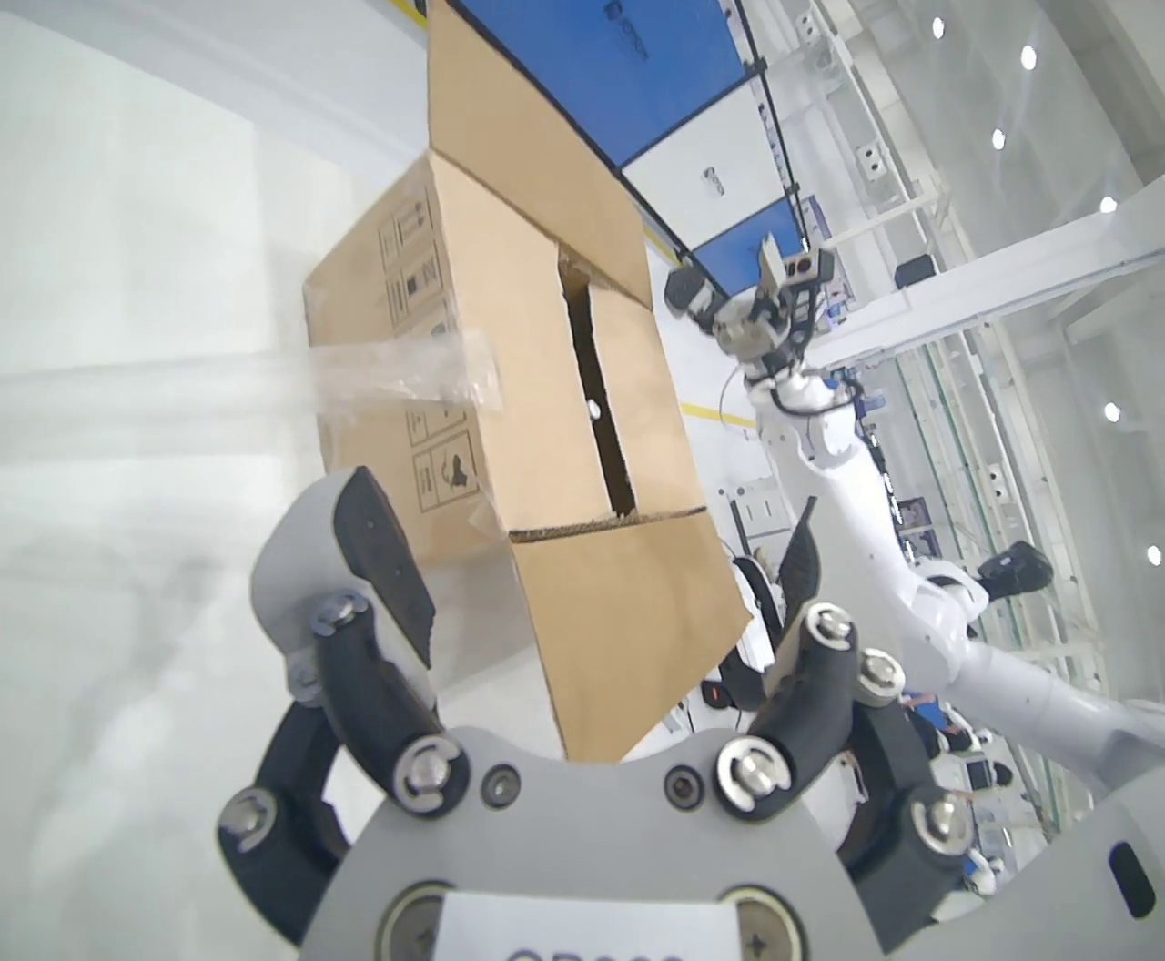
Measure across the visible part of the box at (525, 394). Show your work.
True size ≈ 43.7 cm
Opposite edges: (372, 208), (732, 645)
Apparent size = √((732 - 372)² + (645 - 208)²) = 566 px
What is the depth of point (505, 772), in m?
0.059
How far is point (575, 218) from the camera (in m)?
0.372
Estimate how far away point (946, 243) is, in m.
5.896
